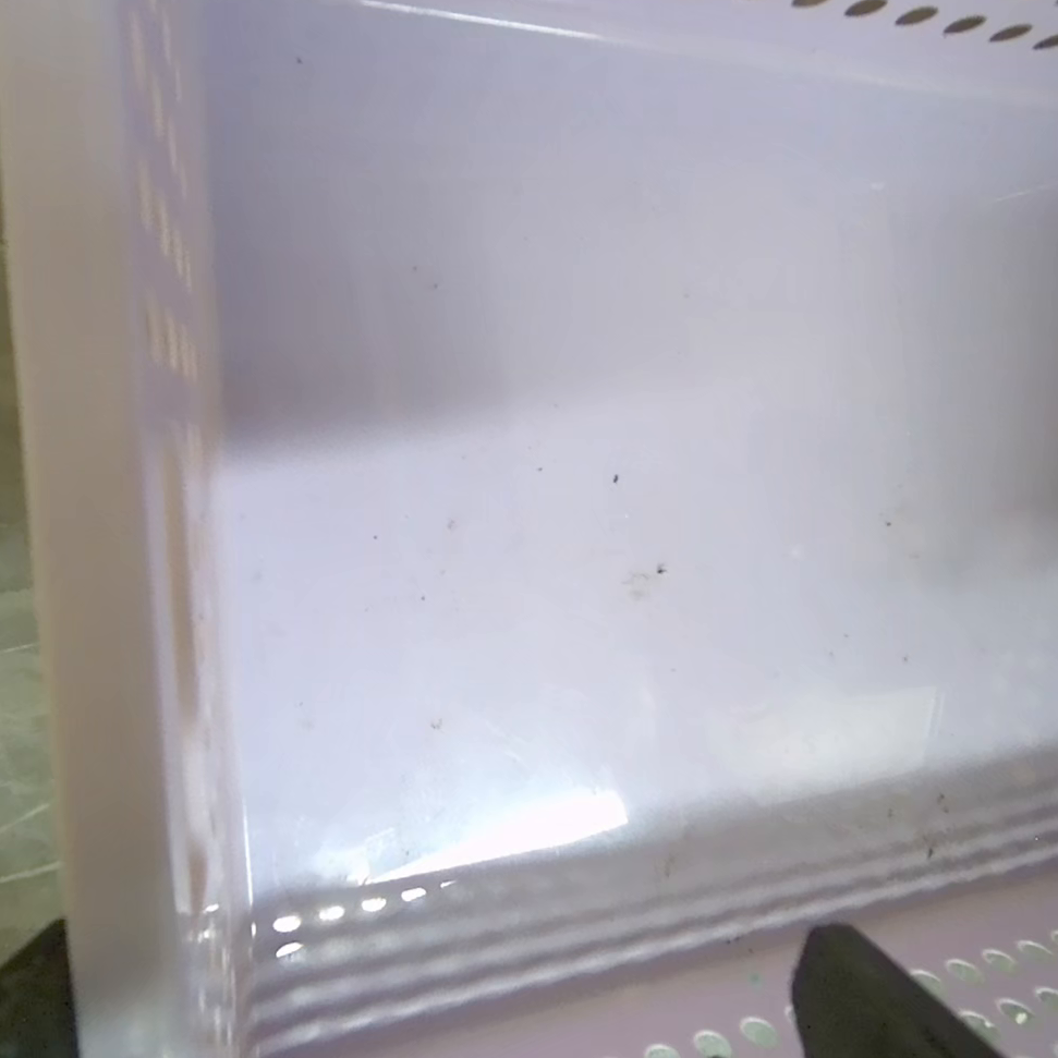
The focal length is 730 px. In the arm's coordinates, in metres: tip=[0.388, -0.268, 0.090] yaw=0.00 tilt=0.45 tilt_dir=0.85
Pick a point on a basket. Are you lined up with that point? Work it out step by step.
Basket: pixel (750, 372)
Going straight down, the gripper lands at: (335, 732)
Offset right in the image: about 0.110 m
Offset up in the image: about 0.080 m
Image right, in the arm's axes = (cos(yaw), sin(yaw)) = (cos(0.00), sin(0.00)) = (1.000, 0.000)
Image up, in the arm's axes = (-sin(yaw), cos(yaw)) = (0.000, 1.000)
Move = offset right * image right + offset up * image up = 0.110 * (1.000, 0.000) + 0.080 * (0.000, 1.000) = (0.110, 0.080) m
Target = tip + move = (0.388, -0.268) + (0.110, 0.080) = (0.498, -0.188) m
Distance to move = sqrt(0.110^2 + 0.080^2) = 0.136 m
Lined up (within 0.02 m)? 0.136 >= 0.02, so no
